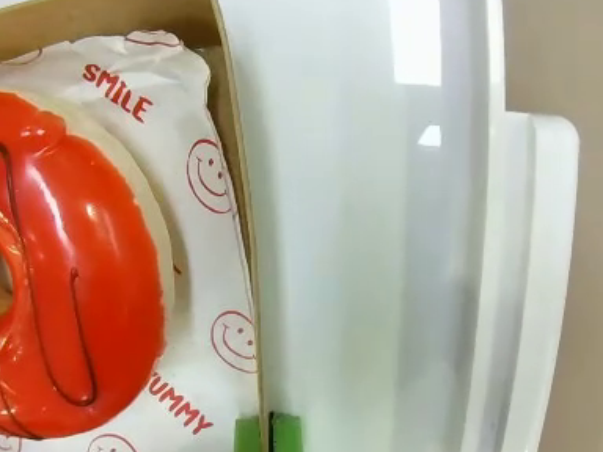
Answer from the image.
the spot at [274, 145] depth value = 13.7 centimetres
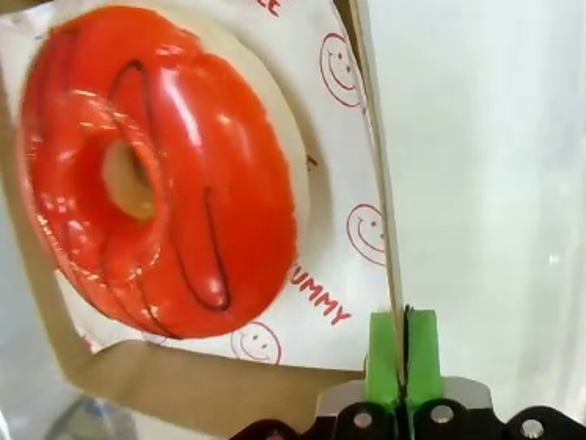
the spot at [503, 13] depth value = 20.5 centimetres
